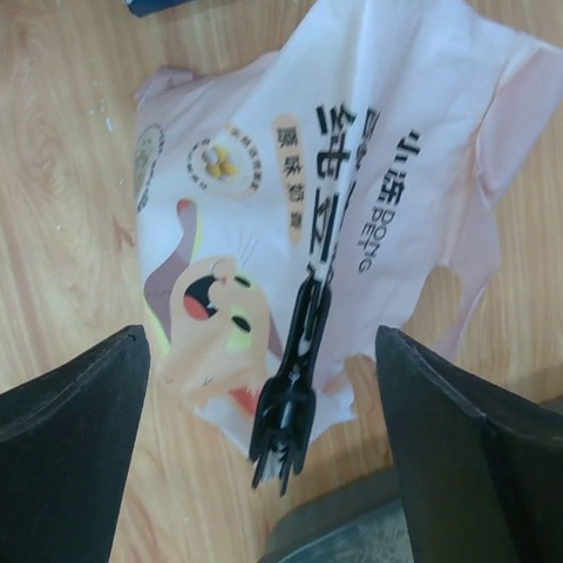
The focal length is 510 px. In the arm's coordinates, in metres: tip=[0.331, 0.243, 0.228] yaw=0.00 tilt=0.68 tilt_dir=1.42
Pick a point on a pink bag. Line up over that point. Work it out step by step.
Pink bag: at (323, 211)
Spot straight below the gripper: (229, 276)
Error right in the picture ≈ 0.036 m
Error up in the picture ≈ 0.034 m
Picture right, in the arm's axes = (cos(yaw), sin(yaw)) = (cos(0.00), sin(0.00)) = (1.000, 0.000)
Picture up, in the arm's axes = (-sin(yaw), cos(yaw)) = (0.000, 1.000)
Move = error right · picture right + error up · picture up = 0.036 · (1.000, 0.000) + 0.034 · (0.000, 1.000) = (0.036, 0.034) m
New position = tip + move = (0.331, 0.243) + (0.036, 0.034) = (0.367, 0.277) m
Length of the move = √(0.036² + 0.034²) = 0.050 m
Lined up before moving (within 0.02 m)? 0.050 ≥ 0.02, so no
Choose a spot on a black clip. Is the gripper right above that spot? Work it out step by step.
Black clip: at (293, 393)
Spot straight below the gripper: (229, 276)
Error right in the picture ≈ 0.025 m
Error up in the picture ≈ -0.042 m
Picture right, in the arm's axes = (cos(yaw), sin(yaw)) = (cos(0.00), sin(0.00)) = (1.000, 0.000)
Picture up, in the arm's axes = (-sin(yaw), cos(yaw)) = (0.000, 1.000)
Move = error right · picture right + error up · picture up = 0.025 · (1.000, 0.000) + (-0.042) · (0.000, 1.000) = (0.025, -0.042) m
New position = tip + move = (0.331, 0.243) + (0.025, -0.042) = (0.356, 0.201) m
Length of the move = √(0.025² + (-0.042)²) = 0.049 m
Lined up (within 0.02 m)? 0.049 ≥ 0.02, so no
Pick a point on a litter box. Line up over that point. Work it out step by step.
Litter box: at (358, 540)
Spot straight below the gripper: (229, 276)
Error right in the picture ≈ 0.083 m
Error up in the picture ≈ -0.190 m
Picture right, in the arm's axes = (cos(yaw), sin(yaw)) = (cos(0.00), sin(0.00)) = (1.000, 0.000)
Picture up, in the arm's axes = (-sin(yaw), cos(yaw)) = (0.000, 1.000)
Move = error right · picture right + error up · picture up = 0.083 · (1.000, 0.000) + (-0.190) · (0.000, 1.000) = (0.083, -0.190) m
New position = tip + move = (0.331, 0.243) + (0.083, -0.190) = (0.414, 0.053) m
Length of the move = √(0.083² + (-0.190)²) = 0.207 m
Lined up before moving (within 0.02 m)? 0.207 ≥ 0.02, so no
